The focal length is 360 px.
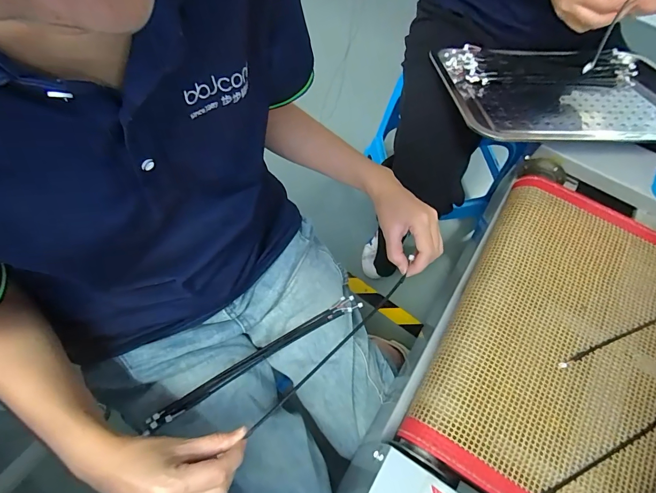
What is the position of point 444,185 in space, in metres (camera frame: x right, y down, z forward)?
(0.207, -0.108, 0.646)

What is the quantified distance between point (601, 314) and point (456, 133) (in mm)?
337

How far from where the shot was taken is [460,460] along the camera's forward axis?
0.35 meters

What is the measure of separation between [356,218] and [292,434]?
0.76 meters

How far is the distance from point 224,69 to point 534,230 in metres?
0.42

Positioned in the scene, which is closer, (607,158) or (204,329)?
(204,329)

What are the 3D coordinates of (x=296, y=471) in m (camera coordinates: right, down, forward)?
(-0.038, 0.276, 0.448)

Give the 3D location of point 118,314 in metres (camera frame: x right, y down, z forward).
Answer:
(-0.226, 0.073, 0.393)

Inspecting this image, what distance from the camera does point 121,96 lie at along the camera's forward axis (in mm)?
241

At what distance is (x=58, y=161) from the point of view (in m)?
0.24

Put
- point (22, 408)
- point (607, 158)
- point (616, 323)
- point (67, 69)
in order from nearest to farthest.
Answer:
point (67, 69) < point (22, 408) < point (616, 323) < point (607, 158)

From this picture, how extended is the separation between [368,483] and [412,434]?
16.9 centimetres

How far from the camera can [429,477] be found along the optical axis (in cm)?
34.4

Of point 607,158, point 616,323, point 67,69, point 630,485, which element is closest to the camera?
point 67,69

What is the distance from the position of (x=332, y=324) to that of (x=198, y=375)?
0.602 ft

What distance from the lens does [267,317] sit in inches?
19.11

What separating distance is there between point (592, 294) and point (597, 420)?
14.3 centimetres

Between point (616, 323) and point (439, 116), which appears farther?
point (439, 116)

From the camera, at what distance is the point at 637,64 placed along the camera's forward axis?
0.64 meters

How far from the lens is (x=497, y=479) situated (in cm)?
35.0

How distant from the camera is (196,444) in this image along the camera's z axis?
1.011ft

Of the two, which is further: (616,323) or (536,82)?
(536,82)

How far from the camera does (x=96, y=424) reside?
1.010 ft
